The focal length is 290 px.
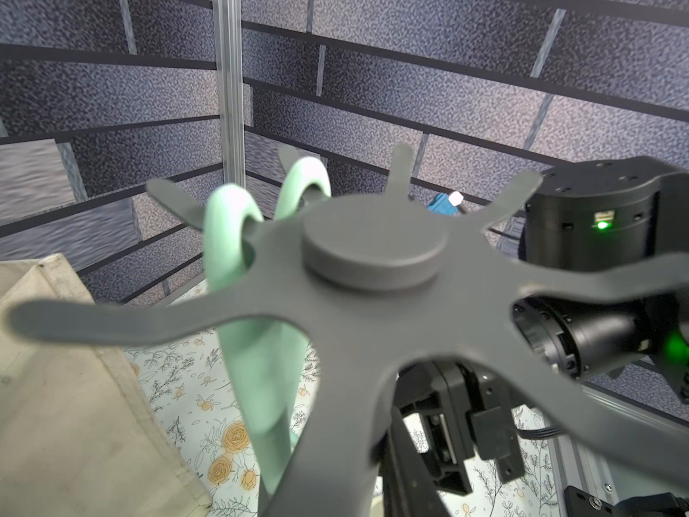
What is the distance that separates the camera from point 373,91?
48.3 cm

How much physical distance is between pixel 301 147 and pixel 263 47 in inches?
6.76

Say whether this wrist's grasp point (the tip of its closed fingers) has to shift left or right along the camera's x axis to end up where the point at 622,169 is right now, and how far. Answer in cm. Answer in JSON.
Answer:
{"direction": "right", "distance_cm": 15.1}

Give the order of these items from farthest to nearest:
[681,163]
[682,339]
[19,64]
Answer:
[681,163] → [19,64] → [682,339]

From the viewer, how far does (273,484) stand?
0.238 feet

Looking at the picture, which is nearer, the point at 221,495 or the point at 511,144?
the point at 221,495

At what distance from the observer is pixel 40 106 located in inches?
13.81

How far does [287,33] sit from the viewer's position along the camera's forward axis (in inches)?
19.61

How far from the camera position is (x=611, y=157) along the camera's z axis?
15.72 inches

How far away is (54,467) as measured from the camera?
20.1 centimetres

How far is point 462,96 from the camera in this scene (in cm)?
43.6

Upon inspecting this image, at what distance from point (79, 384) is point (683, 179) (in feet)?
1.21

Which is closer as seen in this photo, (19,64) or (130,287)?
(19,64)

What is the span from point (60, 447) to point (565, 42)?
63.5cm

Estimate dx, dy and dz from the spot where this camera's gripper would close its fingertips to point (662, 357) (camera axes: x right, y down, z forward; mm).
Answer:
(181, 3, 68)

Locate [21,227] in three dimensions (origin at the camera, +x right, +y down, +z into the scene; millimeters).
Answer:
(-403, -37, 368)

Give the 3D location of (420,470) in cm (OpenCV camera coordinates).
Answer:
(1.8, 4.6, 6.7)

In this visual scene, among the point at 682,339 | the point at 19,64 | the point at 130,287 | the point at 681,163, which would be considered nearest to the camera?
the point at 682,339

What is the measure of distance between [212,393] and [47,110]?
0.40 m

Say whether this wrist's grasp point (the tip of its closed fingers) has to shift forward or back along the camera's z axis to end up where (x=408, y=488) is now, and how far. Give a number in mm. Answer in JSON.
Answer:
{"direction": "back", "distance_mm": 32}

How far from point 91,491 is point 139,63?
1.623ft

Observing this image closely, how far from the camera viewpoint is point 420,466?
6.8 centimetres

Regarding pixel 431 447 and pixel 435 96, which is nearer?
pixel 431 447

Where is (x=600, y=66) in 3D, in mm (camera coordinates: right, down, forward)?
(329, -231, 365)

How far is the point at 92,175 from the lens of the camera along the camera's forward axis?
42.3 centimetres

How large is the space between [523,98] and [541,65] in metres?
0.04

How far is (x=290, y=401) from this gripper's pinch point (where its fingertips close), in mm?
20
